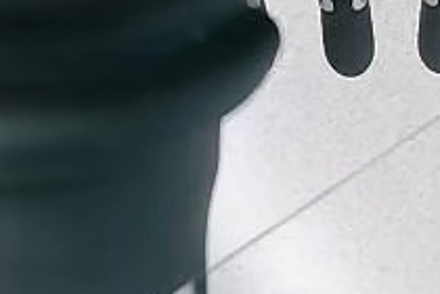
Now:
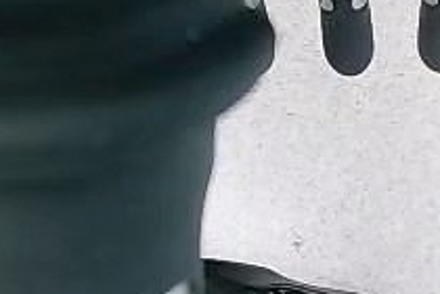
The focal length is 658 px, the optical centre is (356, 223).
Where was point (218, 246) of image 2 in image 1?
out of view
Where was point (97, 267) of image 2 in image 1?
on the gripper
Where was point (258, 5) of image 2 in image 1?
on the gripper
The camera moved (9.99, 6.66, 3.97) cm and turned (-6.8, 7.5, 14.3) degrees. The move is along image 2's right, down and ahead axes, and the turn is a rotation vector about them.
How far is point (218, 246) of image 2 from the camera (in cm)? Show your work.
In image 1: out of view, so can't triangulate
Depth: about 57.0 cm
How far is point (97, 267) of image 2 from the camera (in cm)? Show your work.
In image 1: it moves with the camera, so can't triangulate
Depth: about 6.0 cm
